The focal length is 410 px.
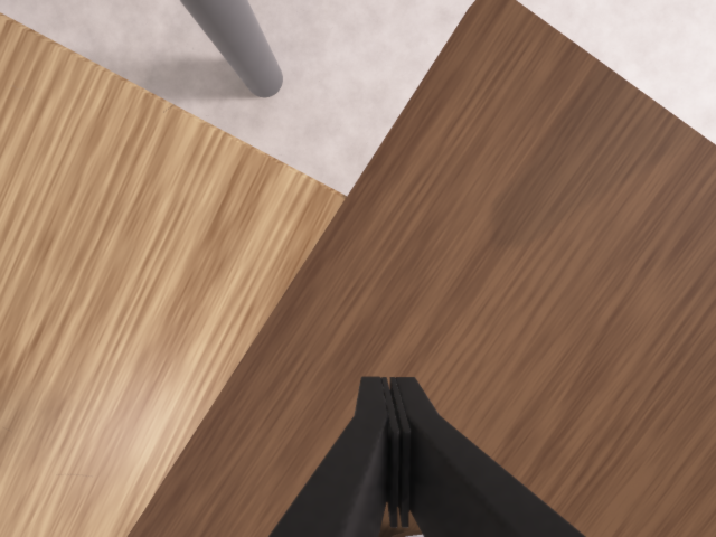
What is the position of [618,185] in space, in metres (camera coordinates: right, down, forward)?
(0.130, -0.042, 0.204)

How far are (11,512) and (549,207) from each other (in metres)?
0.328

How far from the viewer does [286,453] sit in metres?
0.217

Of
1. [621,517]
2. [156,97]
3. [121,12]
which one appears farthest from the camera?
[121,12]

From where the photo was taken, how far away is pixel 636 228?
0.206 m

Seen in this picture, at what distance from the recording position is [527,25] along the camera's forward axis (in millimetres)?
195

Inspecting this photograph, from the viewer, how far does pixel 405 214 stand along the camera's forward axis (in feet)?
0.670

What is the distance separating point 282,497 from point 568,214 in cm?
21.2

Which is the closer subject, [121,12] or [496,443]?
[496,443]

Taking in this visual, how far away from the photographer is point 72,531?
221 mm

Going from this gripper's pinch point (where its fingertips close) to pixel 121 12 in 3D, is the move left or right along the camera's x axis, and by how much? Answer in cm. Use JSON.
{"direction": "left", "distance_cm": 56.4}

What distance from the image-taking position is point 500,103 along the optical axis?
0.199 metres

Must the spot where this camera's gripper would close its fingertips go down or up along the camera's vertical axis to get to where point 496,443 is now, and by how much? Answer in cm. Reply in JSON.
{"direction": "down", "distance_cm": 5.1}

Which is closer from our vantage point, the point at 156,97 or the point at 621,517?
the point at 156,97

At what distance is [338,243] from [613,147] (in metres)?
0.145

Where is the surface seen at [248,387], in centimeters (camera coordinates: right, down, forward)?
(-5.7, 6.3, 21.3)

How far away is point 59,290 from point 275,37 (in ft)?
3.078

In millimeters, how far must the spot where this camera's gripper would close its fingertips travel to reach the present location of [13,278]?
207

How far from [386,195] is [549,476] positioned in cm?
17.5

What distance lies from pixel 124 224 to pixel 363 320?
0.130m

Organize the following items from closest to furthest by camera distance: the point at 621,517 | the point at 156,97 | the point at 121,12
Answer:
1. the point at 156,97
2. the point at 621,517
3. the point at 121,12

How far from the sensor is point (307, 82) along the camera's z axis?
0.972 meters

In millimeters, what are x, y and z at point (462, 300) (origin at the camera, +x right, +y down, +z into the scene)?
(54, 16, 209)

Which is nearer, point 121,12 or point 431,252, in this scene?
point 431,252

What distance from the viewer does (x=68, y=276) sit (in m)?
0.207

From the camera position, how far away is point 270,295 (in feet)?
0.684

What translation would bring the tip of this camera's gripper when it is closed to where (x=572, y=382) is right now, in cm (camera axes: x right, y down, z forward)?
(10.4, 1.7, 9.4)
